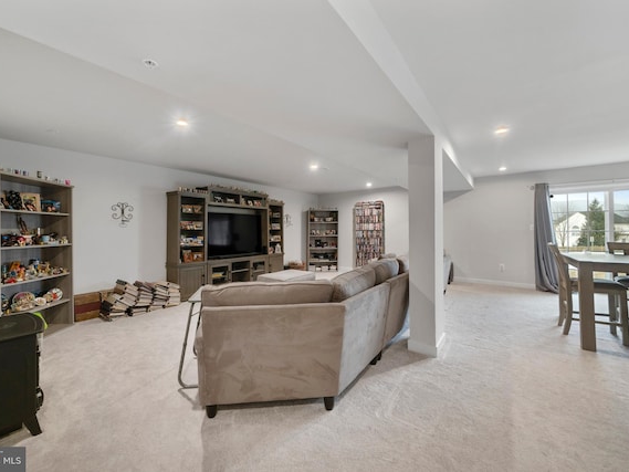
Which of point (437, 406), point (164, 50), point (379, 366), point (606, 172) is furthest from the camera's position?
point (606, 172)

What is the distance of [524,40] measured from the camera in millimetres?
1733

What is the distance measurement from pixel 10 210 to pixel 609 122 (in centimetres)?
631

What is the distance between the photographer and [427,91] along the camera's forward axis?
2.31 metres

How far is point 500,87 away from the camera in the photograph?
7.51 feet

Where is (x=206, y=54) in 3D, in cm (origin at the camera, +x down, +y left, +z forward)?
(-94, 57, 144)

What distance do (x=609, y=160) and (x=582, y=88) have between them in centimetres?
358

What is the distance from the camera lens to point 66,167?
3564 millimetres

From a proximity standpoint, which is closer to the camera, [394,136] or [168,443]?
[168,443]

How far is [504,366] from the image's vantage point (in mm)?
2475

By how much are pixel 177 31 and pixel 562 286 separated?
4.47 meters

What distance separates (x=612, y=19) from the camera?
1.59 metres

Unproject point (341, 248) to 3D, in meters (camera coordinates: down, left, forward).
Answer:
(0.34, -0.72, 7.99)

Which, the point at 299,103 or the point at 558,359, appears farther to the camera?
the point at 558,359

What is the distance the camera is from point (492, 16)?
1.52 meters

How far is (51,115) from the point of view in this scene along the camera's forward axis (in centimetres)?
253

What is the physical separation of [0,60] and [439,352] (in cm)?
401

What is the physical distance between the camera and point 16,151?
318 centimetres

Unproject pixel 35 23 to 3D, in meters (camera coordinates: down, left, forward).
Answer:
(-0.95, 1.24, 1.20)

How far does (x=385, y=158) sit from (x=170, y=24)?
2.75 meters

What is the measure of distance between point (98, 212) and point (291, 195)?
445 cm

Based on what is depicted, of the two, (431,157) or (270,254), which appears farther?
(270,254)

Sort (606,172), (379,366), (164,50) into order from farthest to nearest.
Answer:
(606,172)
(379,366)
(164,50)
